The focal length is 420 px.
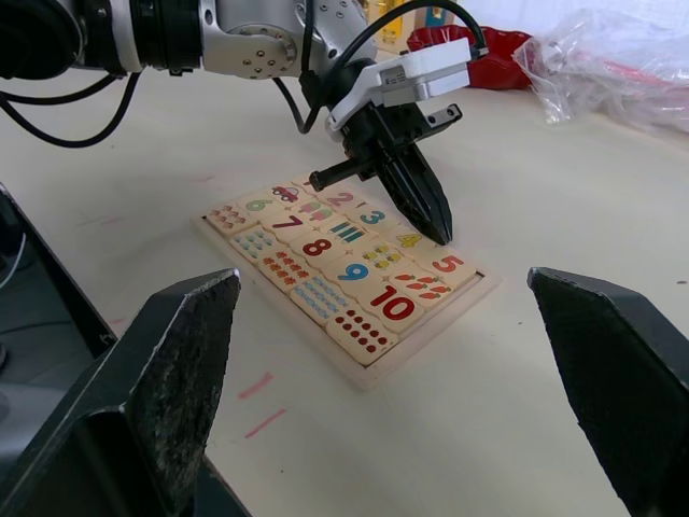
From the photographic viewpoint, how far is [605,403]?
0.074 m

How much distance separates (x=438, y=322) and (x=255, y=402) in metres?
0.115

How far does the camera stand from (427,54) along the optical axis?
0.216m

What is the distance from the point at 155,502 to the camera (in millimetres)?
61

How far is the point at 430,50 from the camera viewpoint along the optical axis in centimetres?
21.5

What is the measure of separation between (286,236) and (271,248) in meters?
0.017

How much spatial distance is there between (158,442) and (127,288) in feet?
0.792

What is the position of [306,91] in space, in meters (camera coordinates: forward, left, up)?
(0.303, 0.025, 0.121)

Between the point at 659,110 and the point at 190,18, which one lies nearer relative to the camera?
the point at 190,18

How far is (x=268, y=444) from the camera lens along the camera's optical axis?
0.648 ft

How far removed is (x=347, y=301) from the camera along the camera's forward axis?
263mm

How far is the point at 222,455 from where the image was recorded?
0.193 metres

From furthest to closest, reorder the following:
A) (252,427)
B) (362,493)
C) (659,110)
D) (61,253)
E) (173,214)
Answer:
1. (659,110)
2. (173,214)
3. (61,253)
4. (252,427)
5. (362,493)

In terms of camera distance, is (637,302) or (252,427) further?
(252,427)

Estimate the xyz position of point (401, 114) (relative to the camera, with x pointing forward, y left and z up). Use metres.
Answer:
(0.275, -0.039, 0.094)

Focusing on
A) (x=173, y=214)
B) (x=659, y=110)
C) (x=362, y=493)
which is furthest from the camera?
(x=659, y=110)

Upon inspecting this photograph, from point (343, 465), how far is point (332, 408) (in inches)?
1.13

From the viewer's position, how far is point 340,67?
0.892ft

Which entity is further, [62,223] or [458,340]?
[62,223]

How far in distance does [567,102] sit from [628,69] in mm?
65

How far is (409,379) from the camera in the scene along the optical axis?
22.5 centimetres

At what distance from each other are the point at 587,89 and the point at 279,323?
464 millimetres

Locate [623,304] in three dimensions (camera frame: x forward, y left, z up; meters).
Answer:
(0.071, -0.049, -0.008)
